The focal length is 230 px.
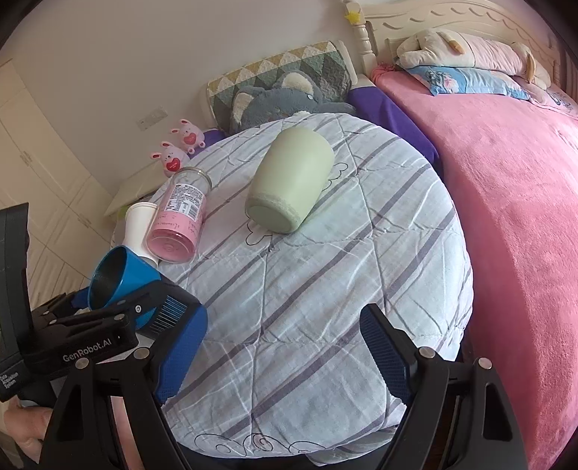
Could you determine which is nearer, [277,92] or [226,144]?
[226,144]

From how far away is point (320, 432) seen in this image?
122mm

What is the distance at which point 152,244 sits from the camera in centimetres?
25.4

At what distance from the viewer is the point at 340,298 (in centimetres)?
18.2

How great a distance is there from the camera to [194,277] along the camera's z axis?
25.9cm

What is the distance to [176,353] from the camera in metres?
0.073

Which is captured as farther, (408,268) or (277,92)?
(277,92)

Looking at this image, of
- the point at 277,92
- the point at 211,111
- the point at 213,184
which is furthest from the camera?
the point at 211,111

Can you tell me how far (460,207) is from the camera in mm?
425

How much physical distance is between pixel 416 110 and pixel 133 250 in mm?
834

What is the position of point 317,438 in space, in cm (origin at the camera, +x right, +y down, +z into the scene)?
(2.3, 15.0, 12.0)

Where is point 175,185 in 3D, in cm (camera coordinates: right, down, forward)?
(-16.0, -7.2, 29.3)

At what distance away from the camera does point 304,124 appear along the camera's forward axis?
1.293 ft

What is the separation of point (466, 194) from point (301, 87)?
2.422 feet

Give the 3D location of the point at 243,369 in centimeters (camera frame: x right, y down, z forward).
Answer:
(-3.9, 11.4, 17.0)

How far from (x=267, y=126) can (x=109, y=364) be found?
480mm

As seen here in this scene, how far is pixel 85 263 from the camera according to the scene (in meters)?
1.334

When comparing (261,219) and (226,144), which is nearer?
(261,219)

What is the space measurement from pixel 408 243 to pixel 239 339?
0.177 meters

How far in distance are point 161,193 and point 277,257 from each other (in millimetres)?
360

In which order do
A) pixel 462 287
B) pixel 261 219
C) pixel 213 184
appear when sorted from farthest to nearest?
1. pixel 213 184
2. pixel 261 219
3. pixel 462 287

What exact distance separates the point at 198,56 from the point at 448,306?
140.5 cm

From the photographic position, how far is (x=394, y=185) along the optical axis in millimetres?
237
